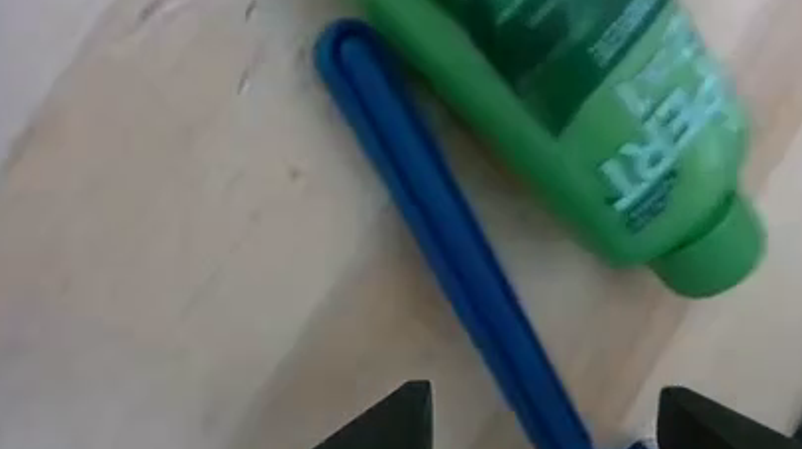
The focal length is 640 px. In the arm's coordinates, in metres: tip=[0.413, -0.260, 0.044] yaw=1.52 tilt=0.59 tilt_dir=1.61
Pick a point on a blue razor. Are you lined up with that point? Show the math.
Blue razor: pixel (460, 303)
Where the gripper would land: (523, 394)
Gap right in the image ~ -0.010 m
Gap up in the image ~ 0.018 m
Image right, in the arm's axes = (cos(yaw), sin(yaw)) = (cos(1.52), sin(1.52)) = (0.051, 0.999)
Image up, in the arm's axes = (-sin(yaw), cos(yaw)) = (-0.999, 0.051)
Move = gap right * image right + gap up * image up = -0.010 * (0.051, 0.999) + 0.018 * (-0.999, 0.051) = (-0.018, -0.009) m
New position = tip + move = (0.413, -0.260) + (-0.018, -0.009) = (0.395, -0.269) m
Length of the move = sqrt((-0.018)**2 + (-0.009)**2) = 0.02012 m
Lined up (within 0.02 m)? 0.02012 >= 0.02, so no
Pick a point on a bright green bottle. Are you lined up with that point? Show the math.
Bright green bottle: pixel (589, 72)
Where the gripper would land: (523, 394)
Gap right in the image ~ 0.000 m
Gap up in the image ~ 0.054 m
Image right, in the arm's axes = (cos(yaw), sin(yaw)) = (cos(1.52), sin(1.52)) = (0.051, 0.999)
Image up, in the arm's axes = (-sin(yaw), cos(yaw)) = (-0.999, 0.051)
Move = gap right * image right + gap up * image up = 0.000 * (0.051, 0.999) + 0.054 * (-0.999, 0.051) = (-0.054, 0.003) m
New position = tip + move = (0.413, -0.260) + (-0.054, 0.003) = (0.359, -0.257) m
Length of the move = sqrt((-0.054)**2 + 0.003**2) = 0.054 m
Lined up (within 0.02 m)? 0.054 >= 0.02, so no
